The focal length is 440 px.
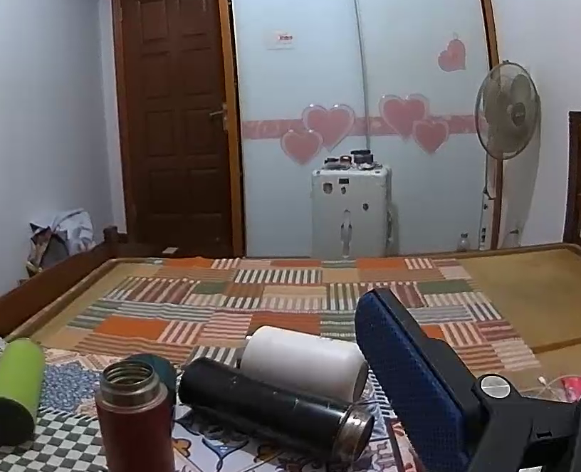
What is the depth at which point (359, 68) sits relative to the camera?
2227mm

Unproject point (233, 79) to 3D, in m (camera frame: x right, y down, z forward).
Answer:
(-0.287, -0.831, 2.232)

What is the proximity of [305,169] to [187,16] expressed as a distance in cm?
140.8

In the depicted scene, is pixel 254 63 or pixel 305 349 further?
pixel 254 63

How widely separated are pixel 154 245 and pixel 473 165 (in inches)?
87.15

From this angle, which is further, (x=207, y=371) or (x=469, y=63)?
(x=469, y=63)

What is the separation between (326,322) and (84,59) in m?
2.420

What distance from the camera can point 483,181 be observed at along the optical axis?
7.677 ft

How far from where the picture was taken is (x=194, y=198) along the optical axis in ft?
9.879

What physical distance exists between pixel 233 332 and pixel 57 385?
602 millimetres

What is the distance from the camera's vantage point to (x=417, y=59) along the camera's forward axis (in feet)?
7.204

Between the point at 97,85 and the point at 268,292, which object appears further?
the point at 97,85

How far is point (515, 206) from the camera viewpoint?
2165 millimetres

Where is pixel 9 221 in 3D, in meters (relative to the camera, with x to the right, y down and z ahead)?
(-1.312, -0.039, 1.779)

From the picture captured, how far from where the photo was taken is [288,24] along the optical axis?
7.160ft

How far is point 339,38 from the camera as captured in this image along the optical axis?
2.191m

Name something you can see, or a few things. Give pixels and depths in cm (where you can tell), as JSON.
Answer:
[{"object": "fan", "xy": [505, 119], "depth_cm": 174.8}, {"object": "dark teal cup", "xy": [156, 368]}, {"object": "black flask", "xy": [274, 407], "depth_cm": 40.7}, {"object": "dark red cup", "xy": [135, 428], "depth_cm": 30.6}, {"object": "green cup", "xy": [11, 391], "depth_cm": 37.1}, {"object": "white cup", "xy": [304, 362], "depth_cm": 46.2}]

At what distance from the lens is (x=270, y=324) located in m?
1.125
